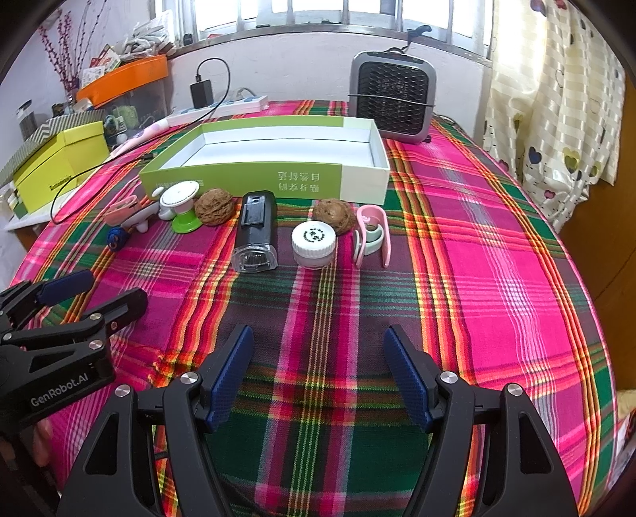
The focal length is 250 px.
Input: Between the point at 384,217 and the point at 298,343, which is at greater depth? Answer in JSON.
Output: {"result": "point at 384,217"}
Input: Could you estimate how far the point at 145,364 is from the camera in mm? Answer in JSON.
Output: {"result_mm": 107}
Input: Judge whether the point at 426,133 lies more than 200 mm away from the camera. Answer in JSON.
Output: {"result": true}
Input: Estimate depth: the point at 215,178. (in mm) Answer in JSON.
Output: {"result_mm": 191}
Input: Say which is more distant from the camera: the point at 229,251 or the point at 361,407. Answer in JSON.
Output: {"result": "point at 229,251"}
Input: Estimate the distance that separates the point at 229,251 and the point at 426,133. (in mm) Answer in JSON.
Output: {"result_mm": 302}
Input: Roughly how far is the point at 361,407 from the point at 298,343 in the actual scene in mm? Answer in JSON.
Output: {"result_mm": 46}
